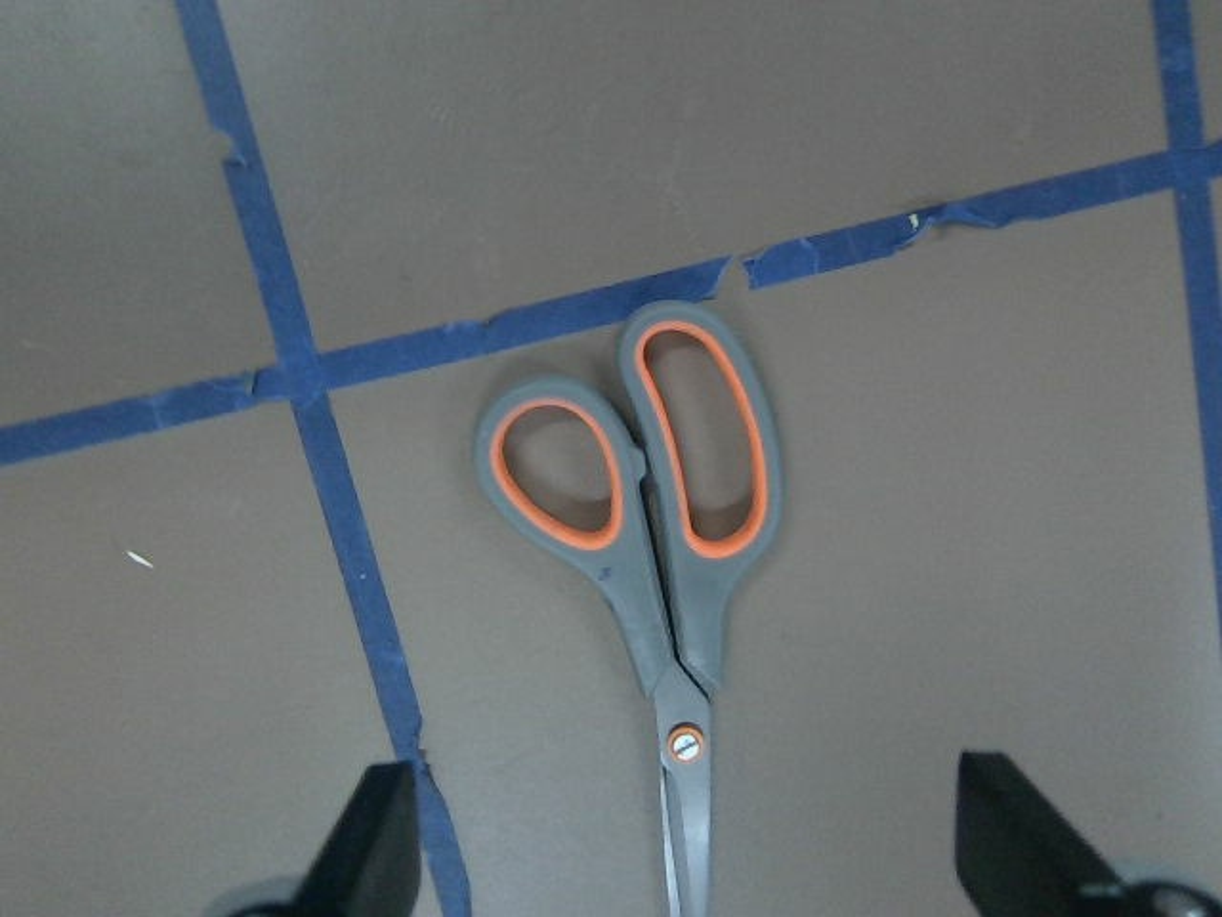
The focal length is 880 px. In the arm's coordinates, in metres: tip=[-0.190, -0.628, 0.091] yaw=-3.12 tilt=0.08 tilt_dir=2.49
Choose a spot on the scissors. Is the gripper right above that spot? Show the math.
Scissors: pixel (673, 625)
Where the gripper would land: (640, 626)
Error right in the picture ~ 0.009 m
Error up in the picture ~ -0.001 m
Picture right, in the arm's axes = (cos(yaw), sin(yaw)) = (cos(-3.12), sin(-3.12)) = (-1.000, -0.022)
Picture up, in the arm's axes = (-sin(yaw), cos(yaw)) = (0.022, -1.000)
Move = error right * picture right + error up * picture up = 0.009 * (-1.000, -0.022) + (-0.001) * (0.022, -1.000) = (-0.009, 0.001) m
New position = tip + move = (-0.190, -0.628) + (-0.009, 0.001) = (-0.199, -0.627) m
Length of the move = sqrt((-0.009)**2 + 0.001**2) = 0.009 m
Lined up (within 0.02 m)? 0.009 < 0.02, so yes
